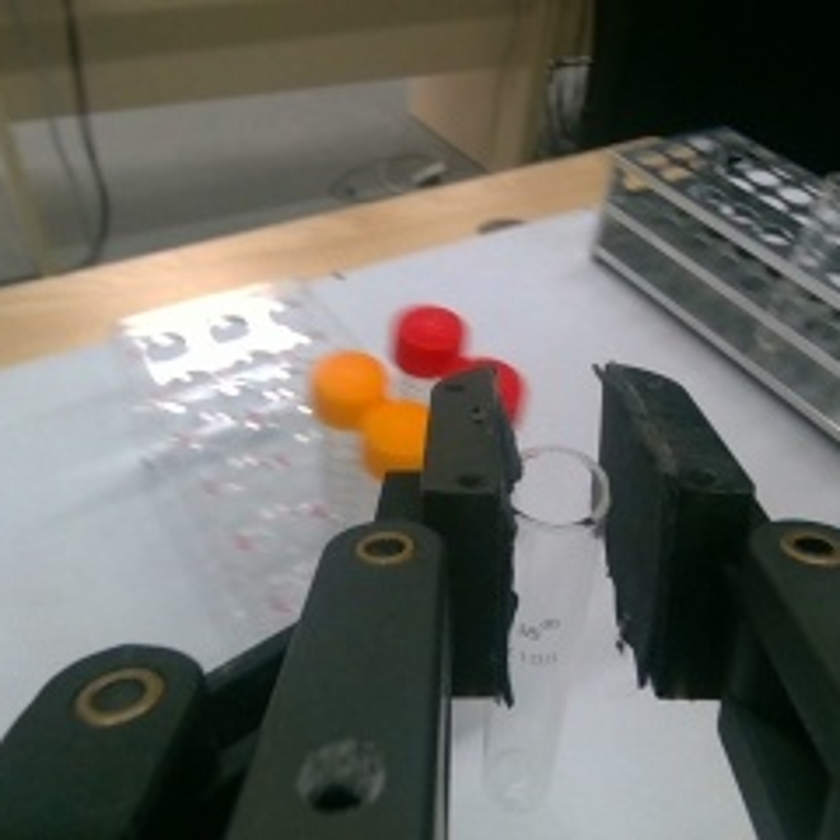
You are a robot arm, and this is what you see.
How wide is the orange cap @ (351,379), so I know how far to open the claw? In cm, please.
Maybe 1.8 cm.
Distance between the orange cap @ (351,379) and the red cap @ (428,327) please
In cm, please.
Straight line: 2.7 cm.
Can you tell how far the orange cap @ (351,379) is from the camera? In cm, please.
Roughly 19.7 cm from the viewpoint.
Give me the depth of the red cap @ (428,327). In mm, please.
It's 209 mm away.
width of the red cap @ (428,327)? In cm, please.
1.7 cm
